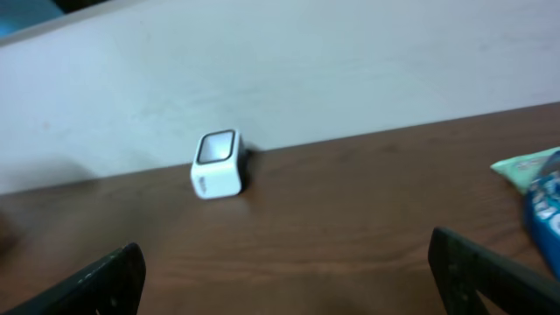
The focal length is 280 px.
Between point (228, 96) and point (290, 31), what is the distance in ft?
0.589

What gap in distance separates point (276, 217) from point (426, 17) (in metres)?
0.430

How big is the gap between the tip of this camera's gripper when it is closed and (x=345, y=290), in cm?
24.2

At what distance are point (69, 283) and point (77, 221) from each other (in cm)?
62.9

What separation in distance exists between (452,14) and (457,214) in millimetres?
354

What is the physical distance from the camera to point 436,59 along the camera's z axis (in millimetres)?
522

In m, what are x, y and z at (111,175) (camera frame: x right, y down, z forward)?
(-0.436, 0.050, 0.741)

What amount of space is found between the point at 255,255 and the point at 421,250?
0.200m

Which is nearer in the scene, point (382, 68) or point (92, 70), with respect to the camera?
point (382, 68)

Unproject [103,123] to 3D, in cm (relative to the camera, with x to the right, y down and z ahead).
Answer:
(-41.1, -7.7, 66.7)

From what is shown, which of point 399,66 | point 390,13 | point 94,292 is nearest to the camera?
point 94,292

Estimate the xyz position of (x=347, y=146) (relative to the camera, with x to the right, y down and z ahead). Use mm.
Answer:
(142, -20, 575)

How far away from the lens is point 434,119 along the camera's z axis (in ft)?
1.883

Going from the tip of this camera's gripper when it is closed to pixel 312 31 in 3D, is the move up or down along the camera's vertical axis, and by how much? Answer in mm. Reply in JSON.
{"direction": "up", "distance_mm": 263}

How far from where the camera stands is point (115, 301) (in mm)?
80

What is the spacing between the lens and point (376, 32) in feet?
1.674

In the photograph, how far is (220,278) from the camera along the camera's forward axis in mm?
354

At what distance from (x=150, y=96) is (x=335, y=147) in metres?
0.413

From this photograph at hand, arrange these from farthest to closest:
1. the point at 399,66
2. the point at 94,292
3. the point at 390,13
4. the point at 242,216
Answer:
the point at 399,66 → the point at 390,13 → the point at 242,216 → the point at 94,292

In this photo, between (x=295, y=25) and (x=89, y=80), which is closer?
(x=295, y=25)

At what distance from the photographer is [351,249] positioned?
0.345m

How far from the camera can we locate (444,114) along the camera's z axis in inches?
22.32

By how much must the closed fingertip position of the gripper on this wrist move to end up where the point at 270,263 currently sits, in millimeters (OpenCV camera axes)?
(-8, 100, 262)

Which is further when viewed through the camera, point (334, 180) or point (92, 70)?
point (92, 70)

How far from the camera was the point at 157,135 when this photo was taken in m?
0.664

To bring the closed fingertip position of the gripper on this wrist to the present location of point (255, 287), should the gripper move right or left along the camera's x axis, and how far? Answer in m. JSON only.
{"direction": "left", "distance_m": 0.025}

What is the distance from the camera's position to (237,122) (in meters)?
0.624
